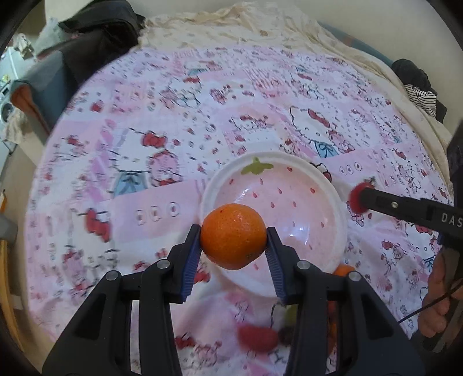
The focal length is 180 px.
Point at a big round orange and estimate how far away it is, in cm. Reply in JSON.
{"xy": [233, 231], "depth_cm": 9.4}
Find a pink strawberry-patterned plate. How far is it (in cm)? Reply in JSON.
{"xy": [295, 199], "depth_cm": 25.3}
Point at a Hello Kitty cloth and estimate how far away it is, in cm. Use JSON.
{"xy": [135, 148], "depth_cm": 24.6}
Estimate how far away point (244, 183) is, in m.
0.25
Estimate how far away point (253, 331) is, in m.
0.14
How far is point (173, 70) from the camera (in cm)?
39.9
